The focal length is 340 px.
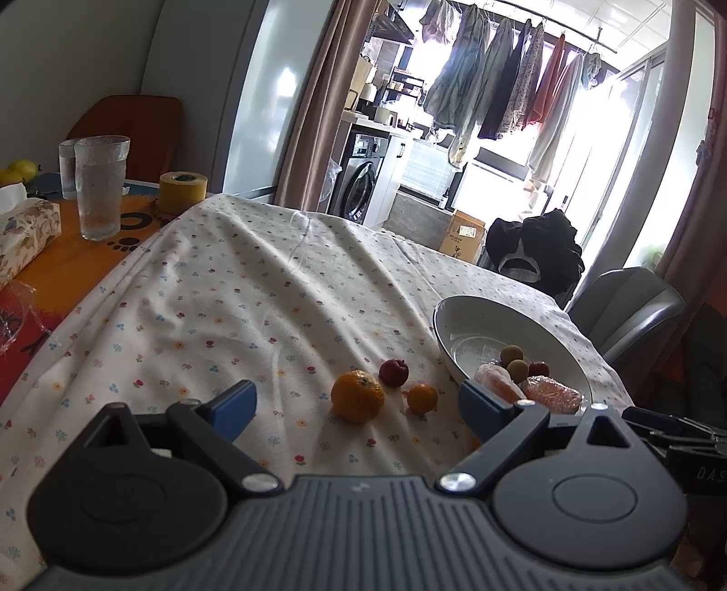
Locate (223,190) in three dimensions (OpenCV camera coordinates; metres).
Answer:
(-0.417, -0.351, 0.950)

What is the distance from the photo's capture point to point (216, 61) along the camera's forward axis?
2.499 ft

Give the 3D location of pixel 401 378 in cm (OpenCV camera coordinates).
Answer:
(3.7, 6.4, 28.2)

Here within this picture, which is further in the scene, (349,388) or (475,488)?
(349,388)

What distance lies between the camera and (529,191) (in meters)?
1.945

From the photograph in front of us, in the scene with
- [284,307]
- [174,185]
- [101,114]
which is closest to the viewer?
[284,307]

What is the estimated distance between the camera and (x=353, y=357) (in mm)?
294

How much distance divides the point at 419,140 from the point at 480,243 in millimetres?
1041

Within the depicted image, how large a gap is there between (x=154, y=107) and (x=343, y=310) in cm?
101.7

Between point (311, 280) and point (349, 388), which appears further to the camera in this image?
point (311, 280)

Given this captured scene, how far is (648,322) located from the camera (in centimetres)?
69.0

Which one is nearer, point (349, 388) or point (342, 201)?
point (349, 388)

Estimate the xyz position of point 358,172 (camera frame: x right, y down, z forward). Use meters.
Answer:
(0.003, -0.742, 1.816)

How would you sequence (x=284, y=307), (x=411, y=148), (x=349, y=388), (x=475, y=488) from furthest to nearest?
(x=411, y=148) > (x=284, y=307) > (x=349, y=388) > (x=475, y=488)

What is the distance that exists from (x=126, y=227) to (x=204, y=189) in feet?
0.475

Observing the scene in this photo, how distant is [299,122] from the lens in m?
1.113

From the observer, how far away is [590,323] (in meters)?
1.039

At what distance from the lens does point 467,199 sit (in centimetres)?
271.4

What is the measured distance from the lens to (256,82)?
32.60 inches

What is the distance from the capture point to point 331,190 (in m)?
1.654

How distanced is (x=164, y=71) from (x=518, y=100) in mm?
1892

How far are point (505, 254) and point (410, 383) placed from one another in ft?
3.820

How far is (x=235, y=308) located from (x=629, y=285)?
1250mm
